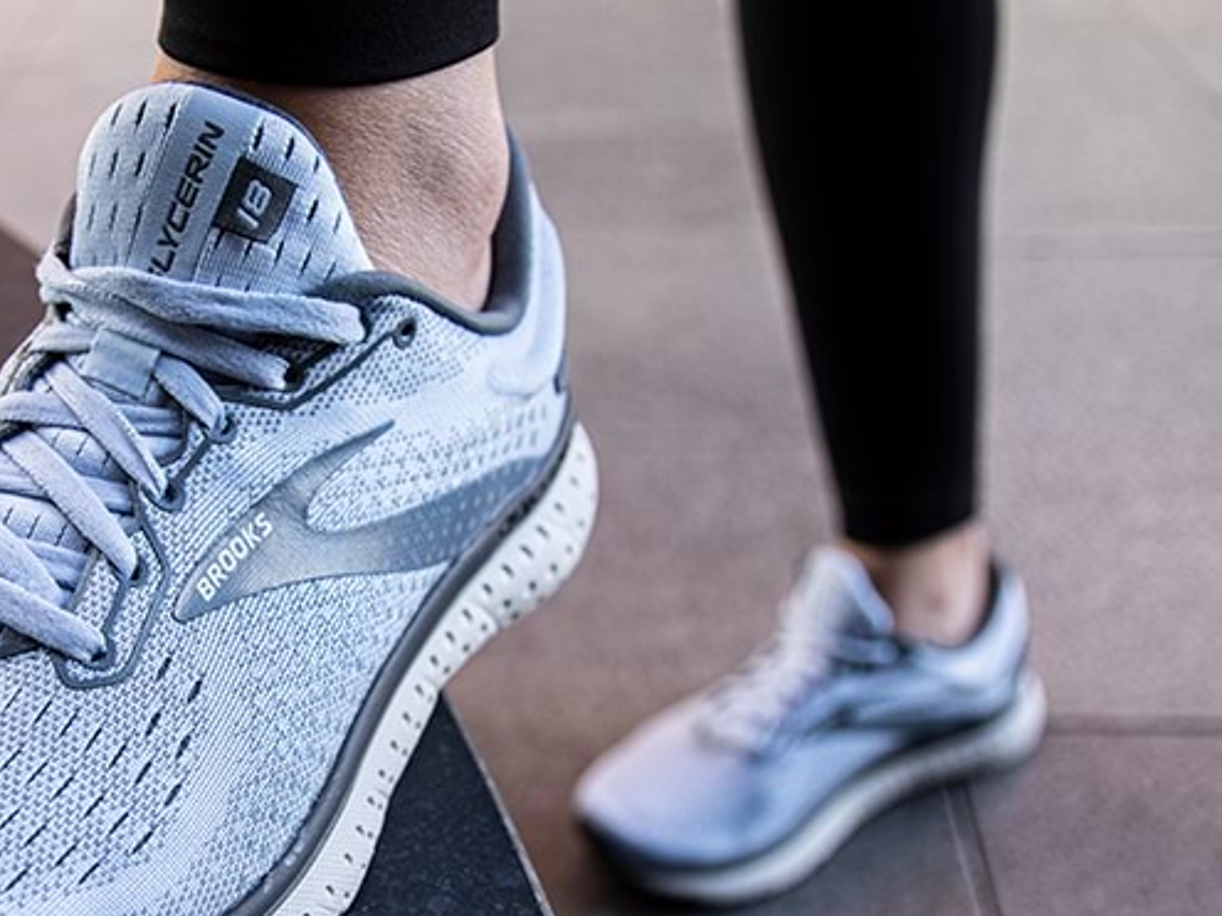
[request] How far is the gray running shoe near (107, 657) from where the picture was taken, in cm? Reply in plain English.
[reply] Looking through the camera, the gray running shoe near (107, 657) is about 61.8 cm away.
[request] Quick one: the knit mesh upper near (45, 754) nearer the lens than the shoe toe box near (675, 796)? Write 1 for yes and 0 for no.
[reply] 1
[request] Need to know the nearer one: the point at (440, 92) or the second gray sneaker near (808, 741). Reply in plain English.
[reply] In this photo, of the point at (440, 92) and the second gray sneaker near (808, 741), the one closer to the camera is the point at (440, 92).
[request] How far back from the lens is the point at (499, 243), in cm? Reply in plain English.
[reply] The point at (499, 243) lies at roughly 72.4 cm from the camera.
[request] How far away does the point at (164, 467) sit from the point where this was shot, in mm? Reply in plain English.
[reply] Measured from the camera, the point at (164, 467) is 640 mm away.
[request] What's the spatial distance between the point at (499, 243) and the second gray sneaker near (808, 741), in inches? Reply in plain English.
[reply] Straight-line distance, the point at (499, 243) to the second gray sneaker near (808, 741): 16.1 in.
